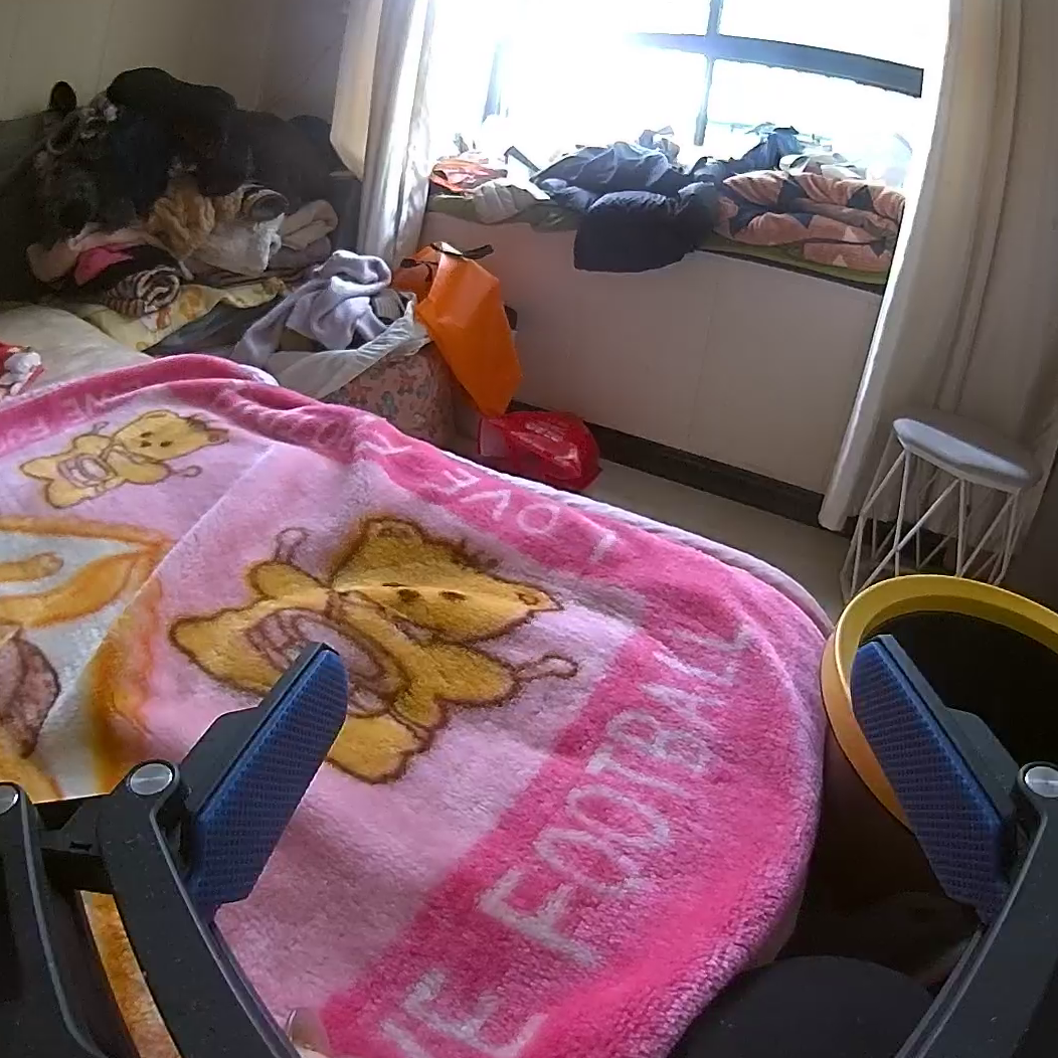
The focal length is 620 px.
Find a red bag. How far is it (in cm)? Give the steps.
Location: (538, 445)
Opposite edges: (480, 430), (599, 459)
Size in the image = √((599 - 480)² + (459 - 430)²) = 122 px
True size ≈ 33.2 cm
Distance from the camera = focal length · true size / size in the image = 620 · 33.2 / 122 = 168.7 cm
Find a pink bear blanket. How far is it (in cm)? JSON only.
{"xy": [554, 826], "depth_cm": 23.4}
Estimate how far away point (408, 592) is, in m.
0.365
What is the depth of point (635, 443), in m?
1.771
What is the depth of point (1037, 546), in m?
1.247
